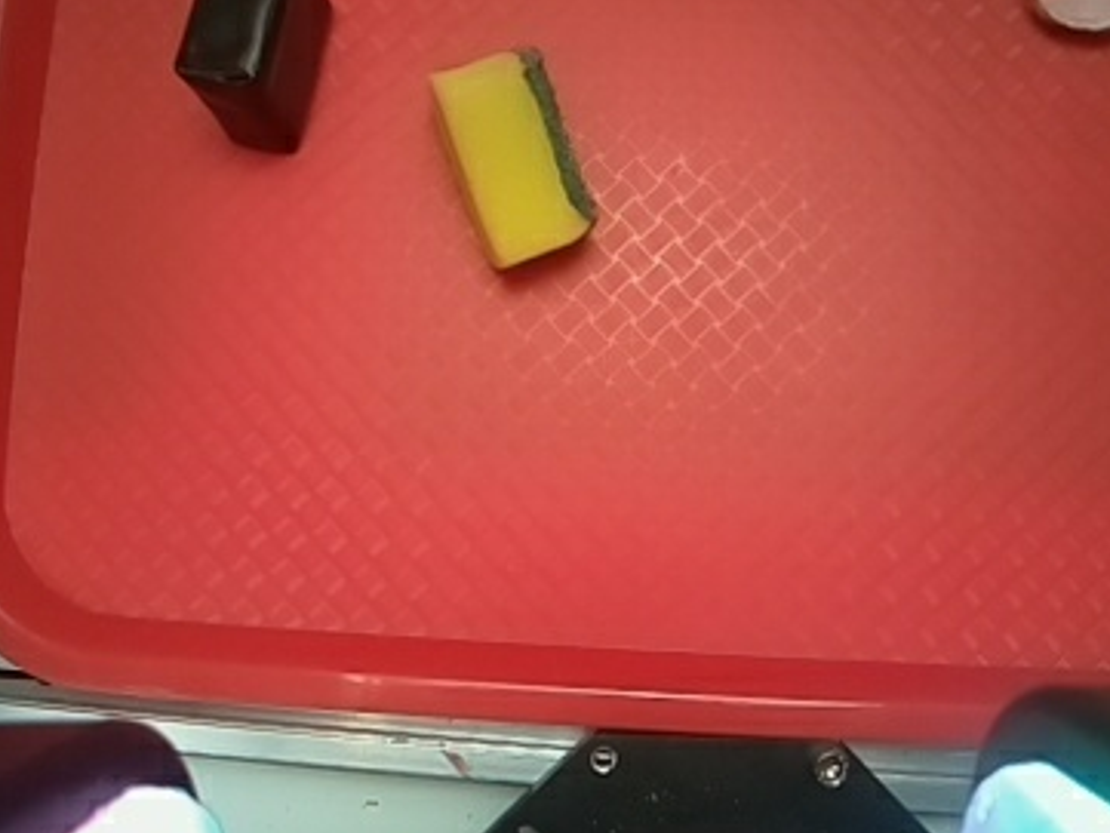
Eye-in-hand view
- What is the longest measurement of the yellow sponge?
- Around 2.2 inches, longest side.
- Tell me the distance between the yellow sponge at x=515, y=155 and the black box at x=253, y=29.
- Just about 3.0 inches.
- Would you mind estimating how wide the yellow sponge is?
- 1.2 inches, roughly.
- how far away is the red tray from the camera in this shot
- 11.1 inches, roughly.
